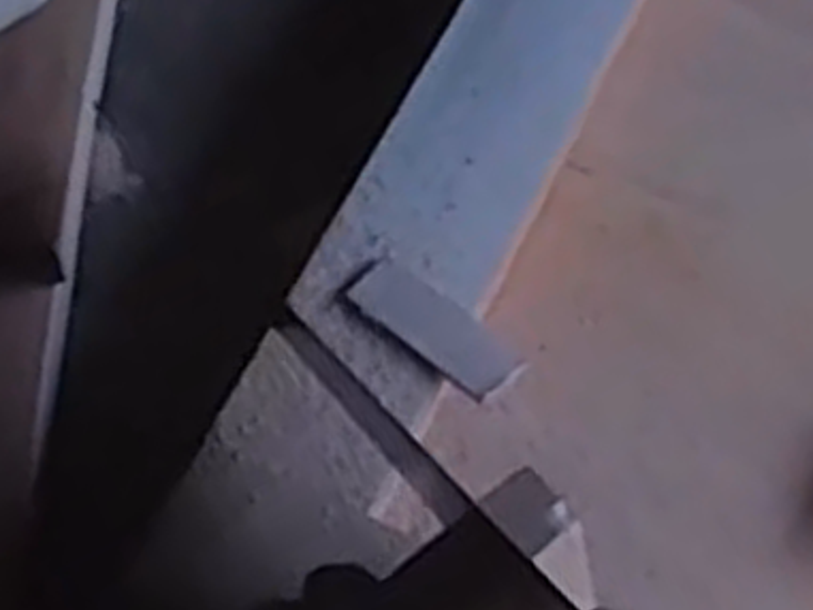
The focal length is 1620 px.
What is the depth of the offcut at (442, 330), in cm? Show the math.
Edge pixels: (359, 274), (511, 384)
True size ≈ 8.1 cm
Apparent size = √((511 − 359)² + (384 − 274)²) = 188 px
Distance = focal length × true size ÷ apparent size = 1620 × 8.1 ÷ 188 = 69.8 cm
